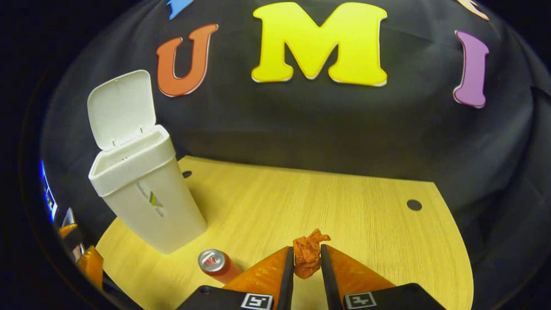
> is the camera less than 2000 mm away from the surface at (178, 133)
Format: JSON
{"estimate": true}
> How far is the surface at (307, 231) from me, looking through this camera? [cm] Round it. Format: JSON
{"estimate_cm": 39}
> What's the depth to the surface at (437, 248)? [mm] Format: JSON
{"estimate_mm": 242}
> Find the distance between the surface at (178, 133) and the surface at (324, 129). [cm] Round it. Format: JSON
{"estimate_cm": 60}
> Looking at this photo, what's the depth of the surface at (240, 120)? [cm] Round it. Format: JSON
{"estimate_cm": 57}
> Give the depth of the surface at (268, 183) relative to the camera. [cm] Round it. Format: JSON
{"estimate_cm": 58}
